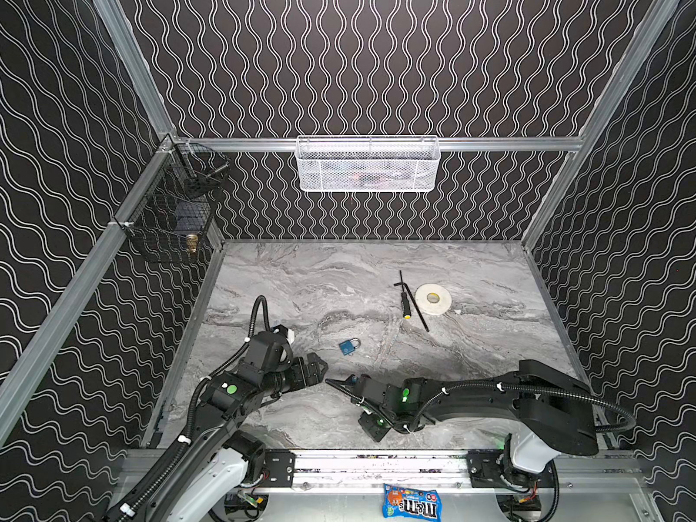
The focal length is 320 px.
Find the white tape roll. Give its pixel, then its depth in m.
(434, 299), 1.060 m
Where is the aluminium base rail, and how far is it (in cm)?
(312, 471), 76.5 cm
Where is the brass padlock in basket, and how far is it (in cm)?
(192, 238), 82.6 cm
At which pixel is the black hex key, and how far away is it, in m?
(403, 283), 1.095 m
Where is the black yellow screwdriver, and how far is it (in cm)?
(405, 307), 101.4 cm
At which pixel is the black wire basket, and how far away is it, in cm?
(166, 220), 94.4 cm
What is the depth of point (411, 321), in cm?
101.1
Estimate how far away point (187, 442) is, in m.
0.475
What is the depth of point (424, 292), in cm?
107.5
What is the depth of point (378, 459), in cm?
78.0
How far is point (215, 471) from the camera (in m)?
0.588
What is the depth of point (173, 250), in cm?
96.8
